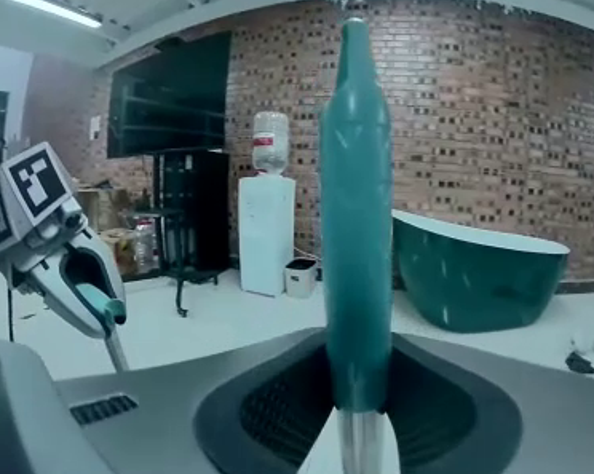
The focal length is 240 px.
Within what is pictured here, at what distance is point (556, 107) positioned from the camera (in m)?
0.976

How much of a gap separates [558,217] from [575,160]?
0.491m

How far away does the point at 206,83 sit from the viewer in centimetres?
122.0

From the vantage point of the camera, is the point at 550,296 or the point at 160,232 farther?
the point at 160,232

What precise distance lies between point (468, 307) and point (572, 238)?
4.189ft

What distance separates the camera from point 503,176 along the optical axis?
128.0cm

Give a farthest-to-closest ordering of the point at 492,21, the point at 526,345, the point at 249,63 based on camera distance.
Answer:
the point at 249,63 > the point at 492,21 > the point at 526,345

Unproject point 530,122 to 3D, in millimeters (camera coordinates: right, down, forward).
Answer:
(1649, -828, 1098)

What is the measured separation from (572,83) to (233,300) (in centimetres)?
306.7

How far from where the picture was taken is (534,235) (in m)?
1.270

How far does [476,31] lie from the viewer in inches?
42.74

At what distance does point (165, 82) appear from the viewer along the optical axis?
1.328 meters

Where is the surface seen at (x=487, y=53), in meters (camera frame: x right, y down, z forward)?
(1.320, -1.355, 1.102)

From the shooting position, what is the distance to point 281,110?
1.802 metres

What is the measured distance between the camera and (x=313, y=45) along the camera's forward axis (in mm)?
1588

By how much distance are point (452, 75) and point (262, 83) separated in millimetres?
1503

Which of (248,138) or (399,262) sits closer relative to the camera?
(399,262)

